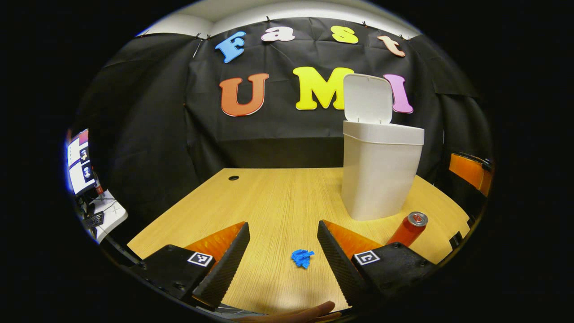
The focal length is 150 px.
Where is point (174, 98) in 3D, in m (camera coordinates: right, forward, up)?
(-0.633, 0.547, 0.431)

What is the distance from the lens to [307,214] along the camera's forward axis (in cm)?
36.4

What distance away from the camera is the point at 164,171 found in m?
0.563

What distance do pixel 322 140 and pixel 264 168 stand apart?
1.106 feet

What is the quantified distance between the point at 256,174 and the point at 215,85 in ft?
2.060

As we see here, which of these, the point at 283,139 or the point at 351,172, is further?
the point at 283,139

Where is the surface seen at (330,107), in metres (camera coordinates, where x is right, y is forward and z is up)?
(0.229, 0.651, 0.332)

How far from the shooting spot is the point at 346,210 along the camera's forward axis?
0.364 m

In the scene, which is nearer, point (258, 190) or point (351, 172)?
point (351, 172)

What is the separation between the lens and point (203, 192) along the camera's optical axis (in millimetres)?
480

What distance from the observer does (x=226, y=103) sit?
660mm

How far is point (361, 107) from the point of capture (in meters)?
0.367

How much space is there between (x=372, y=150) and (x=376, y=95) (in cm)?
26.4

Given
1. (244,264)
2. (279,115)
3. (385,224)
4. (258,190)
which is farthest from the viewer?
(279,115)

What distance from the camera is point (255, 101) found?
2.178 feet

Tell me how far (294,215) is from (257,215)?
102mm

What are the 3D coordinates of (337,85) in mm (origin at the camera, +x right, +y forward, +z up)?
(271, 602, 471)

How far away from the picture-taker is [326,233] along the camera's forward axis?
11.5 centimetres

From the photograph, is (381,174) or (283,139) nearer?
(381,174)

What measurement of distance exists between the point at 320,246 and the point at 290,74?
82.3 centimetres

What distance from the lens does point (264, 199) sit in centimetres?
44.6

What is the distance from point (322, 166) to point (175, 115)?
2.914 feet

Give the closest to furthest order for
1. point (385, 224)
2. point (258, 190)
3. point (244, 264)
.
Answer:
point (244, 264) < point (385, 224) < point (258, 190)
